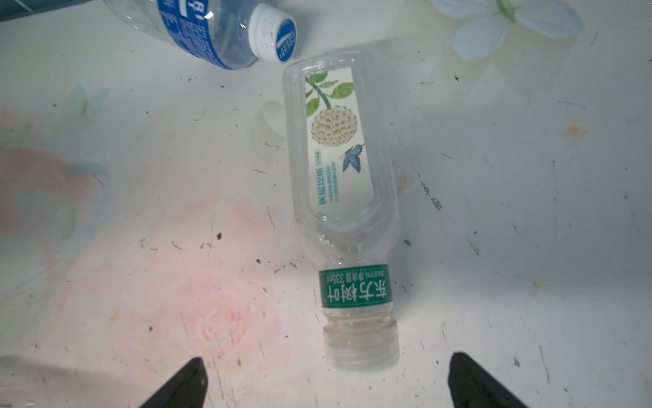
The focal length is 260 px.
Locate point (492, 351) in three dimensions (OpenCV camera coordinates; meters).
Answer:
(0.102, 0.085, 0.154)

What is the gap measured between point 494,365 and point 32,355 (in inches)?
13.48

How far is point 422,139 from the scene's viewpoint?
7.62 inches

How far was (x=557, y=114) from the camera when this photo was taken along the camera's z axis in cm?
18.4

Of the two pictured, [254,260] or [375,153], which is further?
[254,260]

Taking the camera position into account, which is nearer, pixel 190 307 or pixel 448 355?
pixel 448 355

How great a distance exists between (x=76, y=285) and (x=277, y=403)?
0.620 feet

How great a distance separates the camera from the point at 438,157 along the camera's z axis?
0.188 meters

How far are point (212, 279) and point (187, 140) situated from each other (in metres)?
0.114

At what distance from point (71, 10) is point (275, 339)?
38.0 cm

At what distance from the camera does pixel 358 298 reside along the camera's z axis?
0.421 feet

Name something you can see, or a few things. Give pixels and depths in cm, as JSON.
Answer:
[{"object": "floral-label bottle", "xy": [342, 148], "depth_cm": 13.6}]

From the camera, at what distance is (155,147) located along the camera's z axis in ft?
0.747

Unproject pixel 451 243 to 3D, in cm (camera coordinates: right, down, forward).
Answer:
(8.4, 2.5, 17.3)

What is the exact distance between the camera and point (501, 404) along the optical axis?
6.6 cm

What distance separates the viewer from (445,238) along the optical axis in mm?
174

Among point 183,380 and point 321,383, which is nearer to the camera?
point 183,380

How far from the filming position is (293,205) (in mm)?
196
